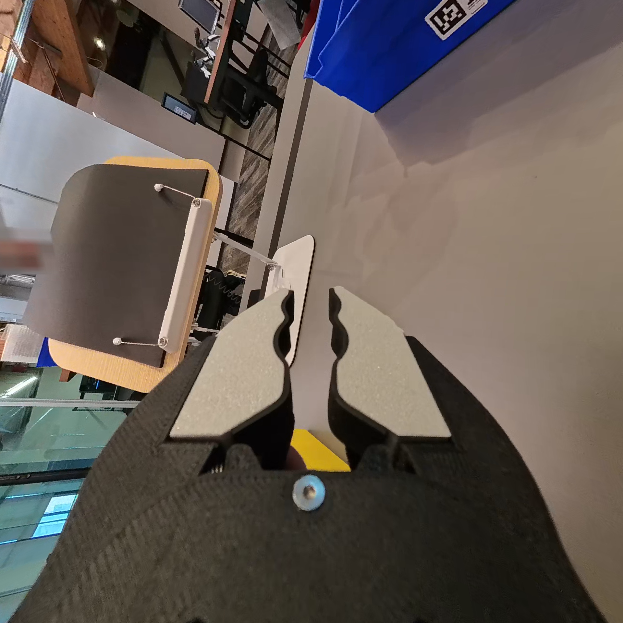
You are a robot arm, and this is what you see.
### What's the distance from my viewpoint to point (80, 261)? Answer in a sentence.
I'd estimate 41.4cm.

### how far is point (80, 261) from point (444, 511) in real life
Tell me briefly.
roughly 54.8cm

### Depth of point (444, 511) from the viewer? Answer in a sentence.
I'd say 4.7cm.

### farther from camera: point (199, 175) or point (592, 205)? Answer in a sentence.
Point (199, 175) is further.

